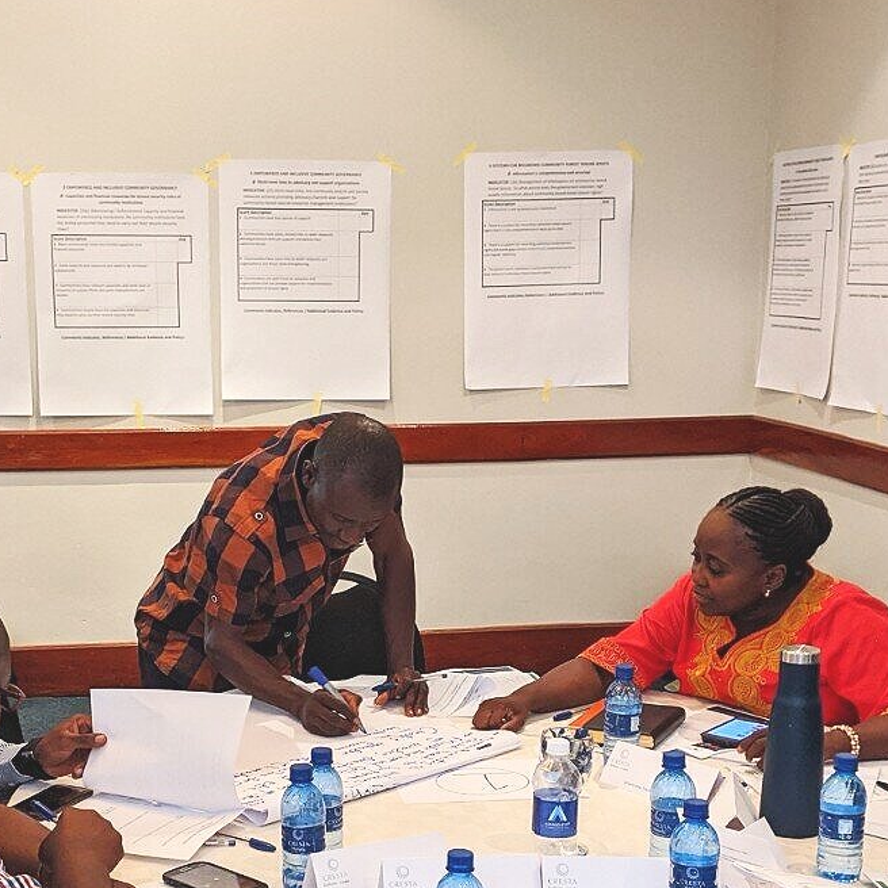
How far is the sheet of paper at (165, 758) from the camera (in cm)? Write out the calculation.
Endpoints: (87, 759), (237, 758)
True span ~ 22.7 cm
Span in the image = sqrt((237 - 87)**2 + (759 - 758)**2) = 150 px
Focal length ~ 1530 px
Distance = focal length * true span / span in the image = 1530 * 22.7 / 150 = 231.5 cm
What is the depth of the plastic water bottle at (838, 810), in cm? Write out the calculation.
Endpoints: (846, 752), (838, 882)
True span ~ 17.7 cm
Span in the image = sqrt((846 - 838)**2 + (882 - 752)**2) = 130 px
Distance = focal length * true span / span in the image = 1530 * 17.7 / 130 = 208.3 cm
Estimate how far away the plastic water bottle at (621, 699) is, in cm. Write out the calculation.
Endpoints: (626, 662), (619, 744)
True span ~ 14.6 cm
Span in the image = sqrt((626 - 619)**2 + (744 - 662)**2) = 82 px
Distance = focal length * true span / span in the image = 1530 * 14.6 / 82 = 272.4 cm
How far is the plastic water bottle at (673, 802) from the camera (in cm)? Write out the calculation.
Endpoints: (668, 750), (666, 854)
True span ~ 15.3 cm
Span in the image = sqrt((668 - 666)**2 + (854 - 750)**2) = 104 px
Distance = focal length * true span / span in the image = 1530 * 15.3 / 104 = 225.1 cm
